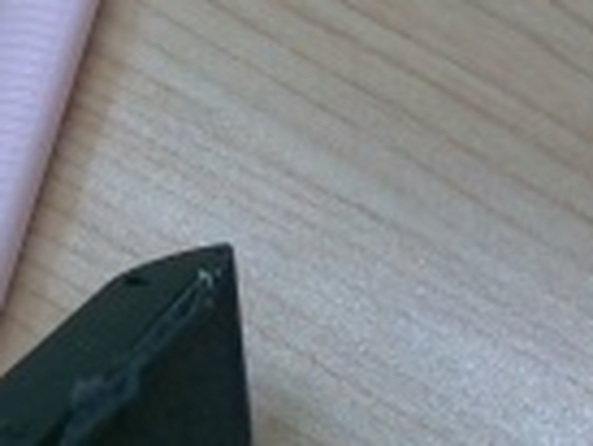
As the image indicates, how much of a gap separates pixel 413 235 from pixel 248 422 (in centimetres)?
3.1

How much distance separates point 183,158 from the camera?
13.1cm

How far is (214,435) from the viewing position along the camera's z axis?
0.280ft

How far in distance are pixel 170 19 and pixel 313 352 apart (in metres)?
0.057

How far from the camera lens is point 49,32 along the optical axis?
0.135 metres

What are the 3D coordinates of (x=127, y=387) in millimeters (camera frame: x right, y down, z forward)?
(-12, 12, 72)

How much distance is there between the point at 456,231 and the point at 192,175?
0.117 ft

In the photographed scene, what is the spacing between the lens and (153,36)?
14.2 cm

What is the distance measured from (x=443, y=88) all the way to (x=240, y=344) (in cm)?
5.3

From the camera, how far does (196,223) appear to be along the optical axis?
125 mm

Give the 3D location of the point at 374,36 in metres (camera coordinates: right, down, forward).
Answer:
(0.011, -0.026, 0.134)

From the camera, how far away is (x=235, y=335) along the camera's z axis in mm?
90

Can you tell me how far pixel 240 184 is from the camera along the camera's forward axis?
0.127 meters

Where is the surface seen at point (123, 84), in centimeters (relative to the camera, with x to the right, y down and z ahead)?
(-2.2, -1.9, 13.9)

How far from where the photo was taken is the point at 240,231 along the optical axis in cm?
12.3

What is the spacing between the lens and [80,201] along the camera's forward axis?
13.1 centimetres

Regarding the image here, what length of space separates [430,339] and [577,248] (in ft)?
0.070
